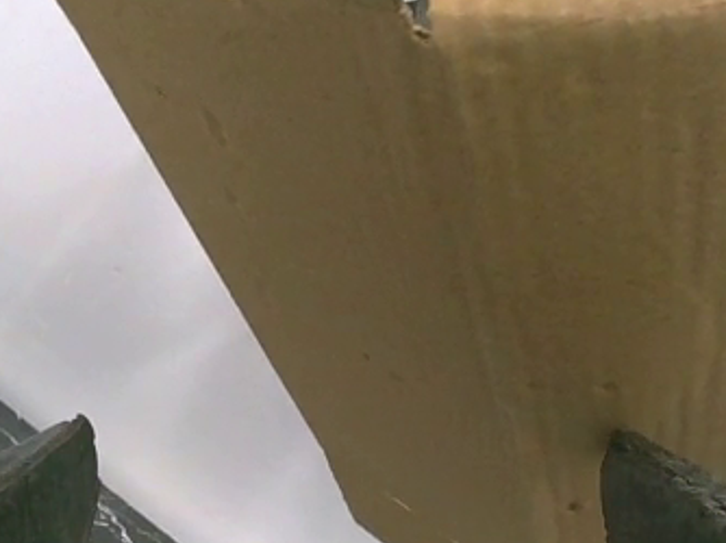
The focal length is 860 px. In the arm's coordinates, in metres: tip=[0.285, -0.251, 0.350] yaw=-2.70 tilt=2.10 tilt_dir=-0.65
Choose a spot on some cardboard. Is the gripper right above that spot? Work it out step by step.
Cardboard: at (540, 224)
Going straight down, the gripper lands at: (343, 446)
Offset right in the picture ≈ -0.005 m (as if seen from straight overhead; perspective puts the point's pixel right of the landing spot)
Offset up in the picture ≈ -0.031 m (as if seen from straight overhead; perspective puts the point's pixel above the landing spot)
Picture right, in the arm's axes = (cos(yaw), sin(yaw)) = (cos(-2.70), sin(-2.70)) = (-0.904, -0.427)
Picture up, in the arm's axes = (-sin(yaw), cos(yaw)) = (0.427, -0.904)
Move = offset right × picture right + offset up × picture up = -0.005 × (-0.904, -0.427) + (-0.031) × (0.427, -0.904) = (-0.009, 0.030) m
Goal = tip + move = (0.285, -0.251) + (-0.009, 0.030) = (0.276, -0.221) m
Distance to move = √((-0.009)² + 0.030²) = 0.031 m
Lined up (within 0.02 m)? 0.031 ≥ 0.02, so no
